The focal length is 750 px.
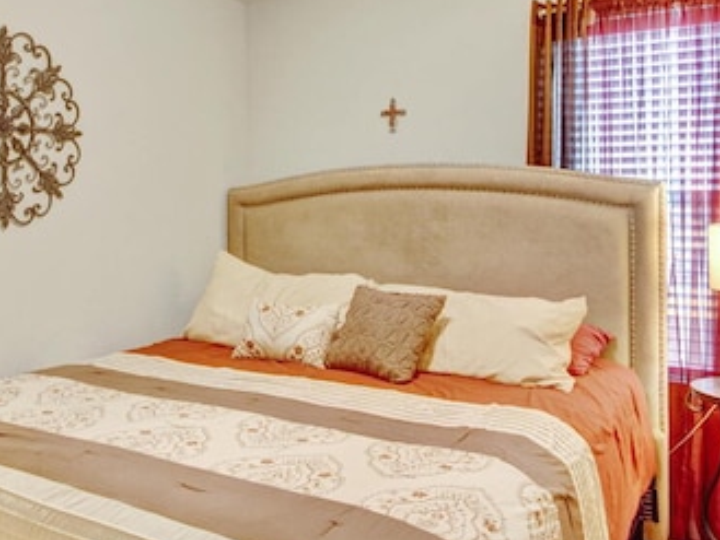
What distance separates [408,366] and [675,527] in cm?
137

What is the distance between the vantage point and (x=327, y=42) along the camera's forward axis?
3860 mm

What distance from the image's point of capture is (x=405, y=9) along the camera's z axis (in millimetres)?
3634

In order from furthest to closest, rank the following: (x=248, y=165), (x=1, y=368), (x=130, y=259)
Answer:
(x=248, y=165)
(x=130, y=259)
(x=1, y=368)

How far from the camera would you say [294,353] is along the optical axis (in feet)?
9.71

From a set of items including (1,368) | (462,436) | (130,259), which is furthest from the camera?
(130,259)

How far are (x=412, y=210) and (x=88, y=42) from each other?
1632 mm

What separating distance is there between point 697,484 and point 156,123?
279cm

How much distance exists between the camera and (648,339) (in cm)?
308

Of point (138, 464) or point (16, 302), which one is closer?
point (138, 464)

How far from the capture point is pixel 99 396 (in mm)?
2415

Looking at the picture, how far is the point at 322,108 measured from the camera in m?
3.89

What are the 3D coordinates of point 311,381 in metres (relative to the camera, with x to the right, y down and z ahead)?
(-0.18, 0.38, 2.69)

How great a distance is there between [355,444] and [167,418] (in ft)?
1.88

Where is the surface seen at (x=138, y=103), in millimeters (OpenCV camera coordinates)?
(-1041, -784, 3391)

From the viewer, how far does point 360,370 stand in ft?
9.21

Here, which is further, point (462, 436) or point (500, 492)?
point (462, 436)

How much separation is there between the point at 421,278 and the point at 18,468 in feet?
6.63

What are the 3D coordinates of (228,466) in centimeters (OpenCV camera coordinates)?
(-32, 46, 184)

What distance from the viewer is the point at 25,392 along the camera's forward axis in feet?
7.98

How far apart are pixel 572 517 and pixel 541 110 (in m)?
1.93

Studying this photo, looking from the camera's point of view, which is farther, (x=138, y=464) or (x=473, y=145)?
(x=473, y=145)

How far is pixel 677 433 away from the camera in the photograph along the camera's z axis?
3.22m
